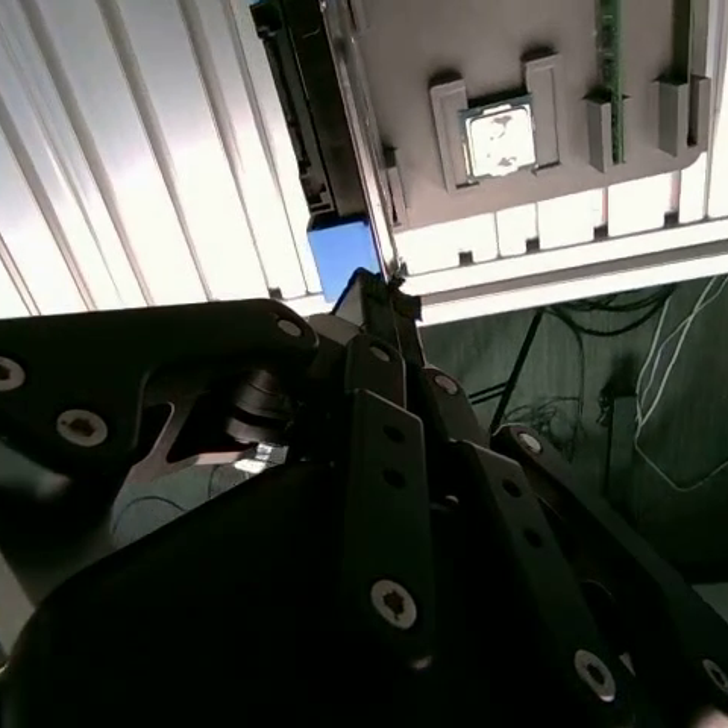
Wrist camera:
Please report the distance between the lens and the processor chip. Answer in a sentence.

Along the camera's viewing axis, the processor chip is 12.0 inches out.

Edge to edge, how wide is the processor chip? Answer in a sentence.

Side to side, the width of the processor chip is about 1.4 inches.

